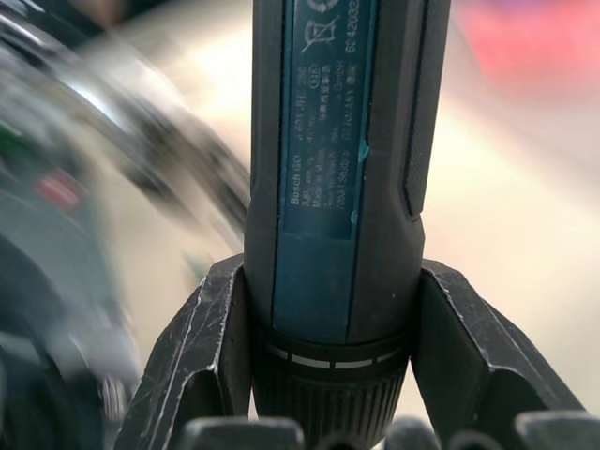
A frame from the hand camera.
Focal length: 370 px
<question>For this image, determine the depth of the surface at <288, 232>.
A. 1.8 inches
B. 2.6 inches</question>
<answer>B</answer>
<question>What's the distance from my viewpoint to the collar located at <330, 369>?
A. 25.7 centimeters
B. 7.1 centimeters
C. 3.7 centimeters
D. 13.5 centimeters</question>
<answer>B</answer>
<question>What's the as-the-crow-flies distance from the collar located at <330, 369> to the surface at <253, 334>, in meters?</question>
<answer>0.018 meters</answer>
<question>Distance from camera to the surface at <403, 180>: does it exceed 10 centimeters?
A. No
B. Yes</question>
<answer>A</answer>
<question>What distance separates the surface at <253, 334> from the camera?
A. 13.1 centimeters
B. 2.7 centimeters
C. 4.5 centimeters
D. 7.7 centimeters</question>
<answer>D</answer>
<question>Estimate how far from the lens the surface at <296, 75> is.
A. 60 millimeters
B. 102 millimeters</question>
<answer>A</answer>
